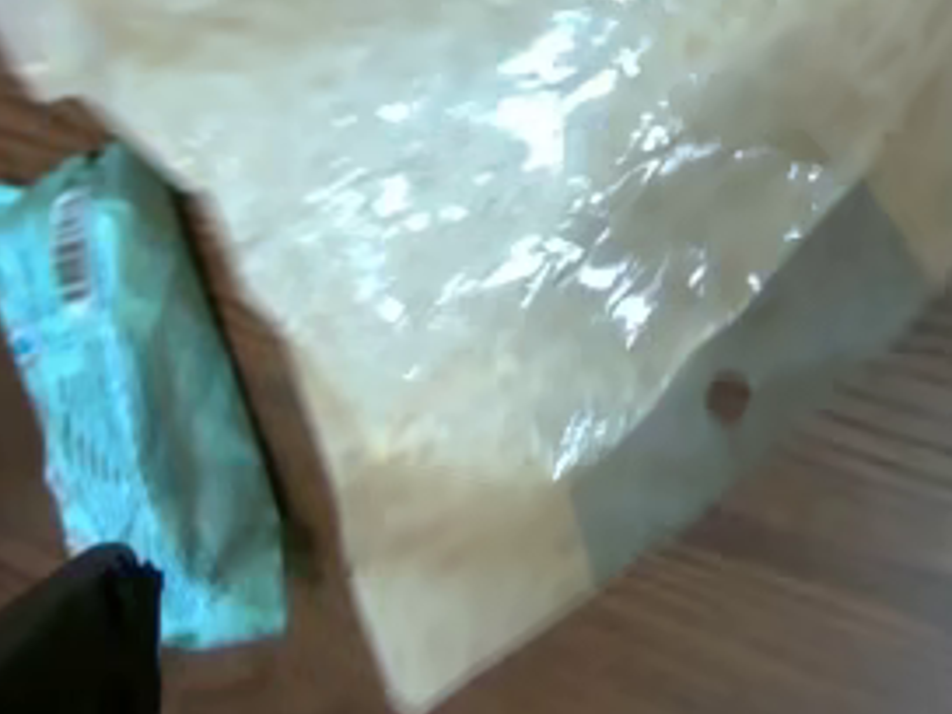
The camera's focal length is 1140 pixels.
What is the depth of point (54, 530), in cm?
35.1
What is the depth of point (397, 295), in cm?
18.5
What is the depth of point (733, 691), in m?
0.225
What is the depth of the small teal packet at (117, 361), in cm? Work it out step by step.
Actual span ≈ 12.0 cm
Edges: (52, 172), (216, 645)
Apparent span = √((216 - 52)² + (645 - 172)²) = 501 px
Distance = focal length · actual span / apparent span = 1140 · 12.0 / 501 = 27.3 cm
